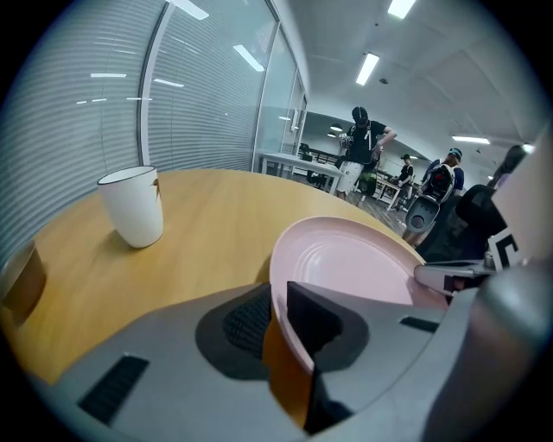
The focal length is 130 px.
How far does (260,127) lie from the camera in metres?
1.26

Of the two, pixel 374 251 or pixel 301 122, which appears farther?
pixel 301 122

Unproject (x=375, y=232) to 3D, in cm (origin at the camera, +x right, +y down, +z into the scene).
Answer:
(16.5, 2.1, 18.9)

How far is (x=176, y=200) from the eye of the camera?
24.6cm

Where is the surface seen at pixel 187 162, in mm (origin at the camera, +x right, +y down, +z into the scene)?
(-529, -341, 643)

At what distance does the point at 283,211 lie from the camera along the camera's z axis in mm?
285

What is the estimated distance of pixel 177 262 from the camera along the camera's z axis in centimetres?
12.8

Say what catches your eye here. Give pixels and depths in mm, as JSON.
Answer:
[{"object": "plate", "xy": [354, 263], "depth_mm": 163}]

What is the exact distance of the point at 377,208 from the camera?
10.219ft

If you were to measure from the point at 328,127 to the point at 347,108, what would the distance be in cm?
98.4

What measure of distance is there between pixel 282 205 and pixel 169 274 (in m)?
0.25

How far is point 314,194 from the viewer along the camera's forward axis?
1.427ft

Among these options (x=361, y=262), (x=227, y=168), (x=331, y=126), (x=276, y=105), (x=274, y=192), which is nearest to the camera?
(x=361, y=262)

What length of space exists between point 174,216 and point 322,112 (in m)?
4.79

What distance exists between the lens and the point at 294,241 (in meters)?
0.16

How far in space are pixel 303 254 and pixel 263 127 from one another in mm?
1619

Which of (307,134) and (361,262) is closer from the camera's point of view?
(361,262)

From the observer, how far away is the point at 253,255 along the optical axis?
0.539 ft
